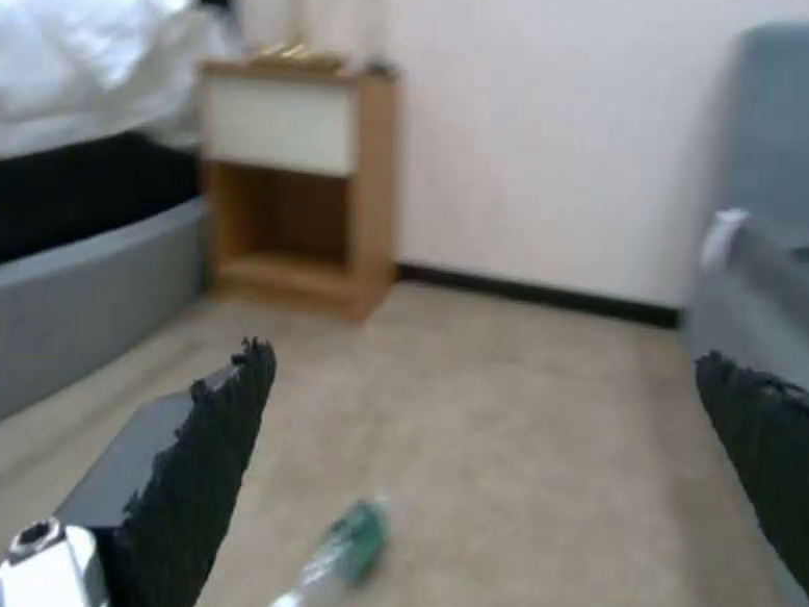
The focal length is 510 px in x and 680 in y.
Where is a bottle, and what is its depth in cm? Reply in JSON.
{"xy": [331, 565], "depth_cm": 59.4}
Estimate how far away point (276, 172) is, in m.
1.46
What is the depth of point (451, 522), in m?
0.73
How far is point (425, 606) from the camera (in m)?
0.61
